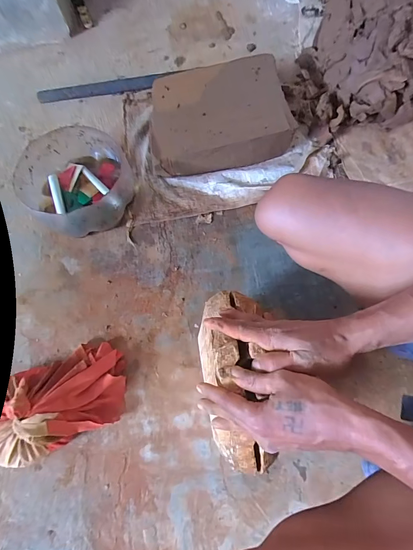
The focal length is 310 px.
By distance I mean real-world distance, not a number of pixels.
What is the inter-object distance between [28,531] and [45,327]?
0.36 metres

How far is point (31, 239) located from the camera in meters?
0.75

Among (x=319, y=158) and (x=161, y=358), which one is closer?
(x=161, y=358)

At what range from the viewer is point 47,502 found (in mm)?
545

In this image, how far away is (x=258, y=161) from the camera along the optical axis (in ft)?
2.52

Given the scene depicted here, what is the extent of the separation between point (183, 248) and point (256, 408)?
458 mm

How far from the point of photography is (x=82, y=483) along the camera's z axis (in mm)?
556

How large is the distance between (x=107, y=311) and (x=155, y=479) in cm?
33.8

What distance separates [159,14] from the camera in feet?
3.71

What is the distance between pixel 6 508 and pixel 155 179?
28.98 inches

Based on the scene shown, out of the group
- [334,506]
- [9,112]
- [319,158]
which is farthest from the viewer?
[9,112]

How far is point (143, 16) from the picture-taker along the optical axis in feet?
3.56

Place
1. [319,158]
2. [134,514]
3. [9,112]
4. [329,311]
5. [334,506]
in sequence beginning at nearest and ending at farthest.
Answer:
[334,506] → [134,514] → [329,311] → [319,158] → [9,112]

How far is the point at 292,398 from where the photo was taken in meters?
0.30

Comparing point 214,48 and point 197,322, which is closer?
point 197,322

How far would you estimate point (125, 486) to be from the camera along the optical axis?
55.5cm

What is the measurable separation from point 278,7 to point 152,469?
52.56 inches

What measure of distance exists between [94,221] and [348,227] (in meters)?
0.50

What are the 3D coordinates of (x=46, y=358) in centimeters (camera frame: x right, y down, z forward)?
(-33.4, 17.4, 63.6)

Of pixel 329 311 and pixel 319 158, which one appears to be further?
pixel 319 158

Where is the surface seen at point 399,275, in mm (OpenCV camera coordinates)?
(240, 0, 380)

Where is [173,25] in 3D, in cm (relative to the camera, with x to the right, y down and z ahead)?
(-10.9, -82.2, 100.3)

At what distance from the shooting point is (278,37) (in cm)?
93.4
